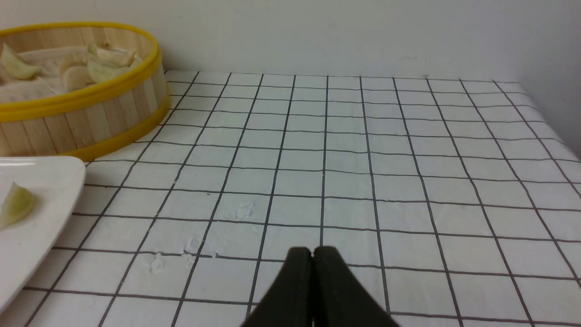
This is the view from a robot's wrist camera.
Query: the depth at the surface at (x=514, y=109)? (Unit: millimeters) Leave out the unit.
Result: 516
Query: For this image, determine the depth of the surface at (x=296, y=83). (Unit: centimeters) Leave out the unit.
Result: 58.3
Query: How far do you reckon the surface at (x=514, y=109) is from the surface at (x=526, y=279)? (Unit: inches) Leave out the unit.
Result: 11.3
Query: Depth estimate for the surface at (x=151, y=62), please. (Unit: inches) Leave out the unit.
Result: 18.0
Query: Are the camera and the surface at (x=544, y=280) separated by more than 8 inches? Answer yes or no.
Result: yes
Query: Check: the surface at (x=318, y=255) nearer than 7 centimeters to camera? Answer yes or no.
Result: no
